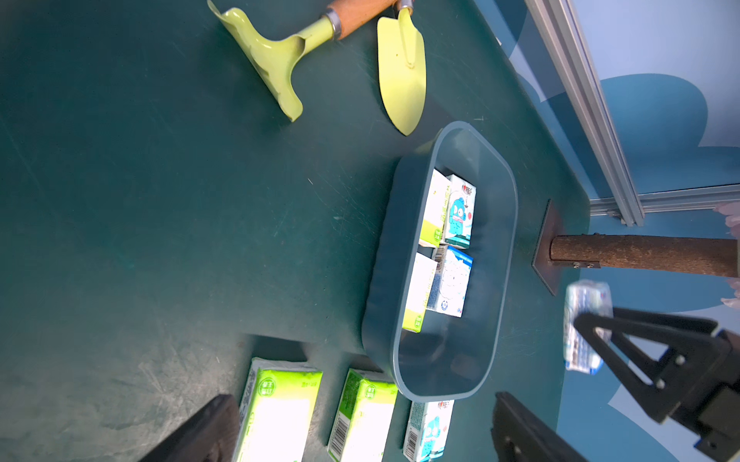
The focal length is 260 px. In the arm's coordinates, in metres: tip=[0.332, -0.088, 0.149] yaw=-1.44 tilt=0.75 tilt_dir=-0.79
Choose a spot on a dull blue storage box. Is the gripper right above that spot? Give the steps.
Dull blue storage box: pixel (384, 256)
Where the gripper would land: (264, 309)
Offset right in the image ≈ 0.100 m
Offset up in the image ≈ 0.034 m
Image right, in the arm's axes = (cos(yaw), sin(yaw)) = (cos(-1.44), sin(-1.44)) = (0.130, -0.991)
Image up, in the arm's axes = (-sin(yaw), cos(yaw)) = (0.991, 0.130)
Move = offset right × image right + offset up × image up = 0.100 × (0.130, -0.991) + 0.034 × (0.991, 0.130) = (0.047, -0.095) m
Target = tip + move = (0.332, -0.088) + (0.047, -0.095) = (0.379, -0.183) m
Distance to move = √(0.047² + (-0.095)²) = 0.106 m
Lined up (within 0.02 m)? 0.106 ≥ 0.02, so no
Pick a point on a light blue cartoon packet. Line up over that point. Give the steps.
Light blue cartoon packet: pixel (580, 350)
Where the gripper would land: (264, 309)
Offset right in the image ≈ 0.226 m
Offset up in the image ≈ -0.042 m
Image right, in the arm's axes = (cos(yaw), sin(yaw)) = (cos(-1.44), sin(-1.44)) = (0.130, -0.991)
Image up, in the arm's axes = (-sin(yaw), cos(yaw)) = (0.991, 0.130)
Move = offset right × image right + offset up × image up = 0.226 × (0.130, -0.991) + (-0.042) × (0.991, 0.130) = (-0.012, -0.229) m
Target = tip + move = (0.332, -0.088) + (-0.012, -0.229) = (0.320, -0.317) m
Distance to move = √((-0.012)² + (-0.229)²) = 0.229 m
Lined up to begin with (within 0.02 m)? 0.229 ≥ 0.02, so no
